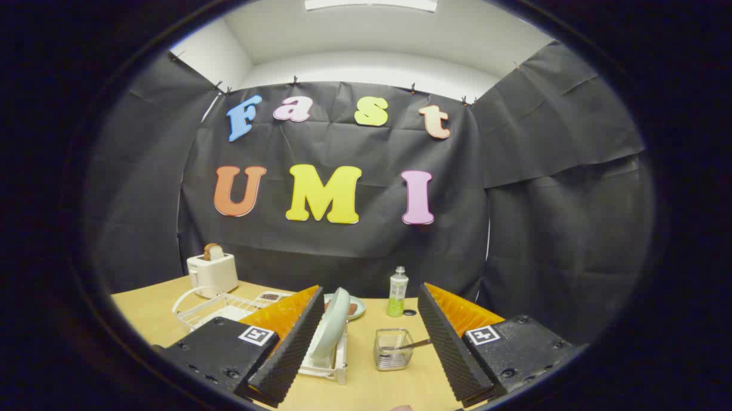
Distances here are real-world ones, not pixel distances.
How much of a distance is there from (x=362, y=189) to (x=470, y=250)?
68.9 centimetres

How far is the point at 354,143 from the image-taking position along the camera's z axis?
3.116 ft

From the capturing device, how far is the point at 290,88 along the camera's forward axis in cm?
94.8

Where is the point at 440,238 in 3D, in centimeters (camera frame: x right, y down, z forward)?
(38.4, 19.6, 92.7)

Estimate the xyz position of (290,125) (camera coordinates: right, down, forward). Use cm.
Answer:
(-42.2, -51.5, 91.8)

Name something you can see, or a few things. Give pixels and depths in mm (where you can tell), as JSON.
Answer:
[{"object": "little white dish rack", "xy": [329, 363]}, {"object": "table", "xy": [367, 392]}, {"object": "clear basket", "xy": [393, 349]}, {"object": "wire tray", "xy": [215, 308]}, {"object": "green bottle", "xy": [396, 292], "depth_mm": 565}, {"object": "plate", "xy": [330, 327]}]

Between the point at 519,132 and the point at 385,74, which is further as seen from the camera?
the point at 385,74

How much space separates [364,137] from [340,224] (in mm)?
531

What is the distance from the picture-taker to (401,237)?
907 mm

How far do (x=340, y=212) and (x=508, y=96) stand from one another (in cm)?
120.8

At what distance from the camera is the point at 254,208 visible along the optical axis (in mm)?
842

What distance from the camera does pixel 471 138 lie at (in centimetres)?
100.7

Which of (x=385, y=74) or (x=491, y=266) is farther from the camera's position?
(x=385, y=74)

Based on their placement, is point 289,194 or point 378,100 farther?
point 378,100

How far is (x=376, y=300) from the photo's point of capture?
731 millimetres

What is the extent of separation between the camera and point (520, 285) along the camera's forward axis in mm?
591

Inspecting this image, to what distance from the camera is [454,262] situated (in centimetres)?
90.7

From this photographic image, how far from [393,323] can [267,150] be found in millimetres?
1062
